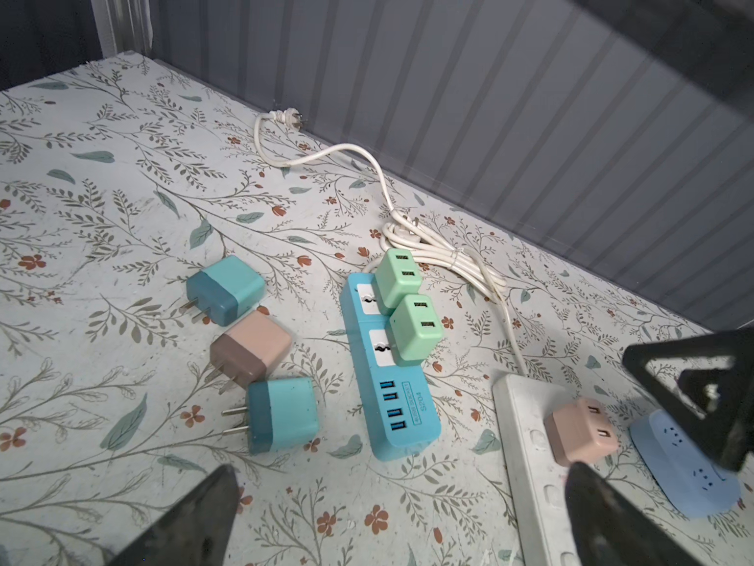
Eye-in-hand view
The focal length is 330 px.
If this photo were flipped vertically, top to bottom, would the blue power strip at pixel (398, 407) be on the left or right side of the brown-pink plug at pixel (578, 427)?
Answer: left
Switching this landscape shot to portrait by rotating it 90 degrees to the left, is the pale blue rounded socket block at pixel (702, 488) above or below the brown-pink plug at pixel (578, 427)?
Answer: above
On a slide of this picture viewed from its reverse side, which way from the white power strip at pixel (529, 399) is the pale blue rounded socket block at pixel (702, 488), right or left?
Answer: left
